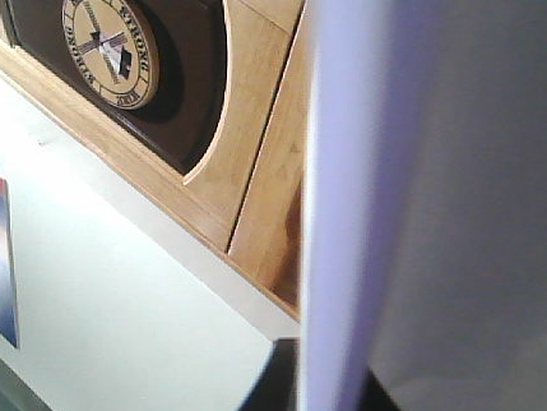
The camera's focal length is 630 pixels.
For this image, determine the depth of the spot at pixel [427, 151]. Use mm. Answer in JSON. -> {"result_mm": 376}
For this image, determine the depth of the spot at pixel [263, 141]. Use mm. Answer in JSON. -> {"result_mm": 808}
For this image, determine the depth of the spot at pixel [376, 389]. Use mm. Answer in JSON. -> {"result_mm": 94}
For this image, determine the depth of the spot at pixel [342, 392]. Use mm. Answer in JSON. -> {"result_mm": 93}
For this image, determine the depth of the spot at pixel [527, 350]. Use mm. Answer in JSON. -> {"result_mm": 406}
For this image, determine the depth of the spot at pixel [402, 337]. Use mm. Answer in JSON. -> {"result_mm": 427}
